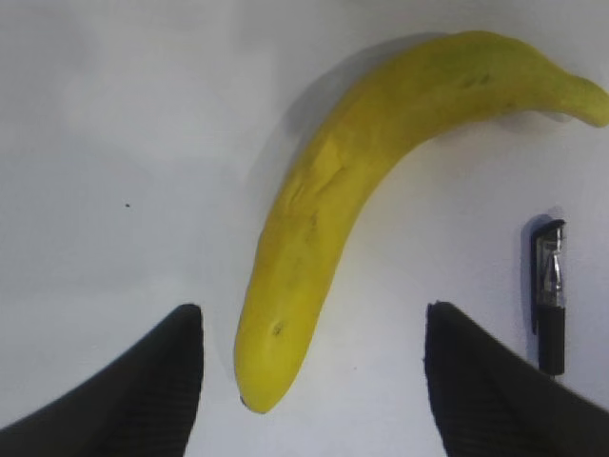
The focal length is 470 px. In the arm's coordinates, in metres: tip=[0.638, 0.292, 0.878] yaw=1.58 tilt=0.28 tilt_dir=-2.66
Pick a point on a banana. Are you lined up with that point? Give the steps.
Banana: pixel (468, 76)
Where the gripper would land: (333, 271)
Gap right in the image: about 0.049 m
Gap up in the image: about 0.076 m
Image right, in the arm's axes = (cos(yaw), sin(yaw)) = (cos(1.58), sin(1.58)) = (-0.009, 1.000)
Image up, in the arm's axes = (-sin(yaw), cos(yaw)) = (-1.000, -0.009)
Move = gap right * image right + gap up * image up = 0.049 * (-0.009, 1.000) + 0.076 * (-1.000, -0.009) = (-0.076, 0.048) m
Target = tip + move = (0.638, 0.292) + (-0.076, 0.048) = (0.562, 0.340) m
Distance to move = sqrt((-0.076)^2 + 0.048^2) = 0.090 m
Lined up (within 0.02 m)? 0.090 >= 0.02, so no
